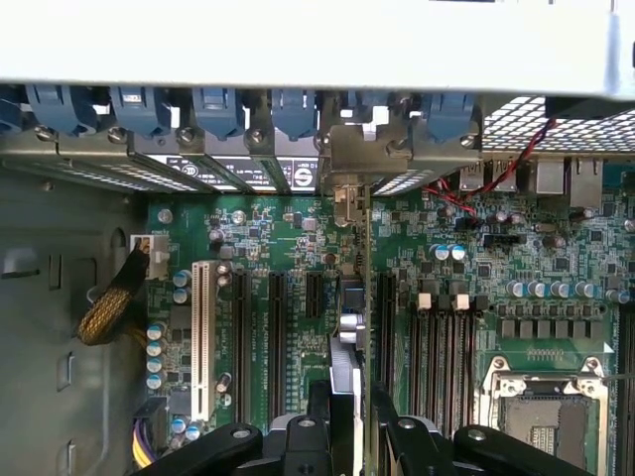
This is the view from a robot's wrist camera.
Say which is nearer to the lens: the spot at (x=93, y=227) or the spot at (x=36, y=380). The spot at (x=36, y=380)
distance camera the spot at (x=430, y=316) 22 centimeters
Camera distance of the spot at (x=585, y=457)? 23 centimeters
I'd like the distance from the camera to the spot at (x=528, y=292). 22 centimeters
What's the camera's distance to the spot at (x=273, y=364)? 22 centimeters
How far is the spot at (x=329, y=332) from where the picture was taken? 22 centimeters
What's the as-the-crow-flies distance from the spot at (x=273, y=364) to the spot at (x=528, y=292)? 15 centimeters
